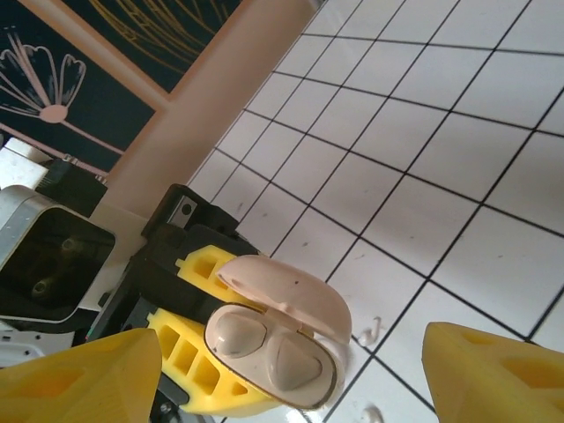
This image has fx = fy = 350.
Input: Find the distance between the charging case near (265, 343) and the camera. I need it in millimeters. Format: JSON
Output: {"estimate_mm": 117}
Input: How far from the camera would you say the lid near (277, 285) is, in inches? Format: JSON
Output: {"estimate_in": 4.4}
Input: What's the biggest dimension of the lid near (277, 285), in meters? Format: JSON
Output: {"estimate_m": 0.048}
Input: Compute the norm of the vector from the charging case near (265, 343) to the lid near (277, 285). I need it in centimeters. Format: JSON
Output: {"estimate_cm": 2.1}
